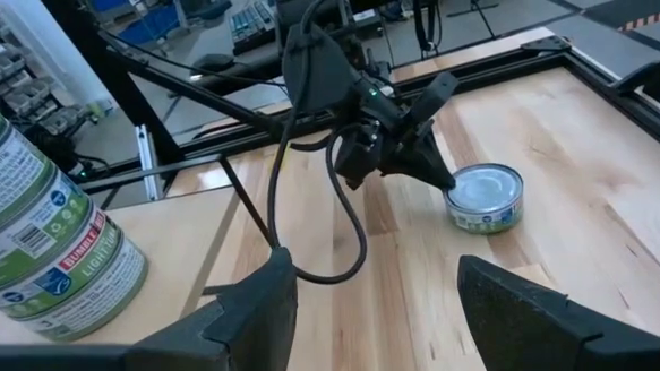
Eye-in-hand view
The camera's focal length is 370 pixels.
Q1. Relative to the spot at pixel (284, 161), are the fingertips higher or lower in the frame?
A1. lower

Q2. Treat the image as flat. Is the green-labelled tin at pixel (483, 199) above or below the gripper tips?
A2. above

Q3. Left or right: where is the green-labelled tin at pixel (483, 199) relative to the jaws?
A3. right

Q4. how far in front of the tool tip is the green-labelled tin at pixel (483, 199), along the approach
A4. 276 millimetres

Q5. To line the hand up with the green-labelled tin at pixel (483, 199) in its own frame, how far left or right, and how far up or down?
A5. right by 136 millimetres, then down by 75 millimetres

